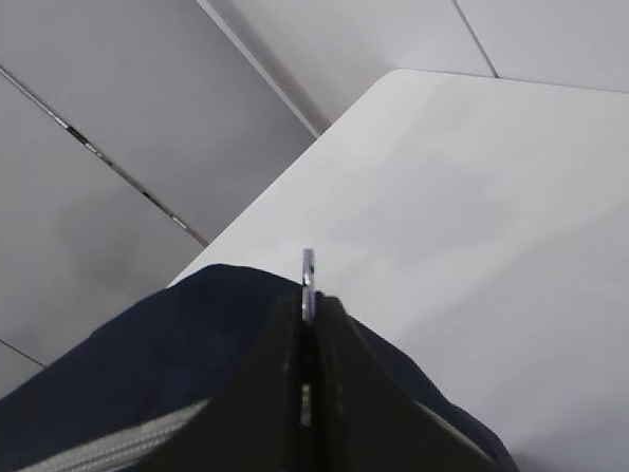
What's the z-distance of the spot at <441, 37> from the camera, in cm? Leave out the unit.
54.2
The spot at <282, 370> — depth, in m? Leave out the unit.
0.084
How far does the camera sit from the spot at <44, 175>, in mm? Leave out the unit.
926
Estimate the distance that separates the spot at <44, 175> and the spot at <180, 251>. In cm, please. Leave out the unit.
29.5
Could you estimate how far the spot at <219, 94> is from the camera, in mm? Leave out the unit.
1075
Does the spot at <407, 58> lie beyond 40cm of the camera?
Yes.
